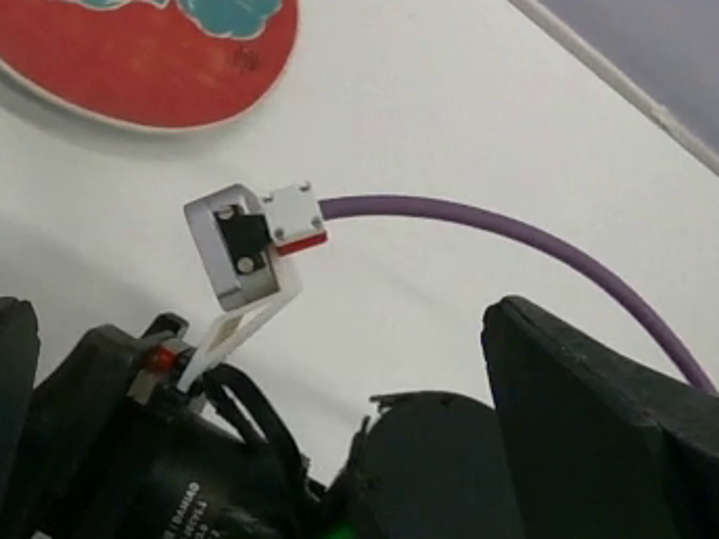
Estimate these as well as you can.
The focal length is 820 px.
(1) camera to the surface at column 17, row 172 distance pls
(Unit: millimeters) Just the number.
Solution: 380
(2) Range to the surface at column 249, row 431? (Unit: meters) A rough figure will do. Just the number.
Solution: 0.28
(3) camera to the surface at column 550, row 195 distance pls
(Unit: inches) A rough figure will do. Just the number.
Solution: 24
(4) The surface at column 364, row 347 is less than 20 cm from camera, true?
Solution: no
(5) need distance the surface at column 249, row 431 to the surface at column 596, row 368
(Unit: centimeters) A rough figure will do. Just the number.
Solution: 19
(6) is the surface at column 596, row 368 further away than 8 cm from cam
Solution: yes
